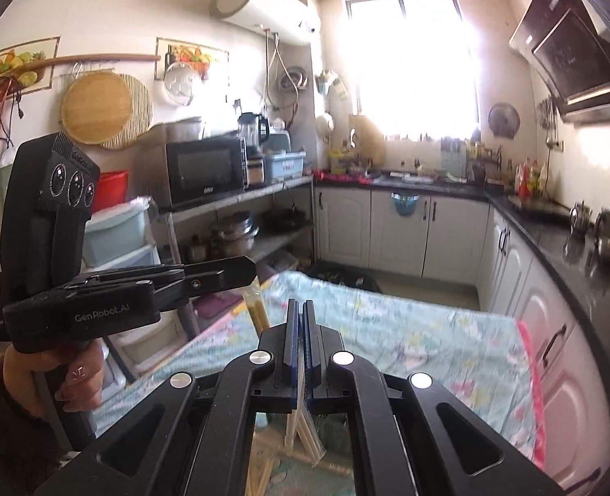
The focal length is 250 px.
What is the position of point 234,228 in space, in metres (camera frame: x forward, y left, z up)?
(1.250, 0.360, 0.098)

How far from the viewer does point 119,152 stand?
896mm

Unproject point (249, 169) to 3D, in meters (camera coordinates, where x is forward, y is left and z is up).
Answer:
(1.282, 0.298, 0.419)

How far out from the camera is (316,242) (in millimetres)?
1960

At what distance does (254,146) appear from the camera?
1.295 m

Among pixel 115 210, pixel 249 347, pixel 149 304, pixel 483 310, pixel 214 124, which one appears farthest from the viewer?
pixel 214 124

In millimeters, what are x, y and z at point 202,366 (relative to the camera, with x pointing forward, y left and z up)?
(469, 218, -256)

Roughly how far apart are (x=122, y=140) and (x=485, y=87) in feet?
8.276

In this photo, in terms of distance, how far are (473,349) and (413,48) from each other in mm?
2378

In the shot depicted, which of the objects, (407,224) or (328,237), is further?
(328,237)

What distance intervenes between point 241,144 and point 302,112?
1.064 meters

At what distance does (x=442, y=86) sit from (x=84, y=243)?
2.559 metres

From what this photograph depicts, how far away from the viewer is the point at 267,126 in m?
1.314

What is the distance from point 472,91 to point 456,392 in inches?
88.62

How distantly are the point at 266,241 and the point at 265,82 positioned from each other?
1.278 m

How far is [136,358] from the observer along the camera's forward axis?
84.2cm

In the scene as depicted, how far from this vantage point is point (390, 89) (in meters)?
1.829

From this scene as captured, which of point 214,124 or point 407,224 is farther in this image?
point 407,224

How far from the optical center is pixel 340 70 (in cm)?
189.7

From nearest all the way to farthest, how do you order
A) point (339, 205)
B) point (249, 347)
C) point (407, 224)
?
1. point (249, 347)
2. point (407, 224)
3. point (339, 205)

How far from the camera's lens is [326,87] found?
1.878 metres

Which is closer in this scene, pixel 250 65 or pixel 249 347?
pixel 249 347

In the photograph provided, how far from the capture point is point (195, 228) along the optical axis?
1404 millimetres
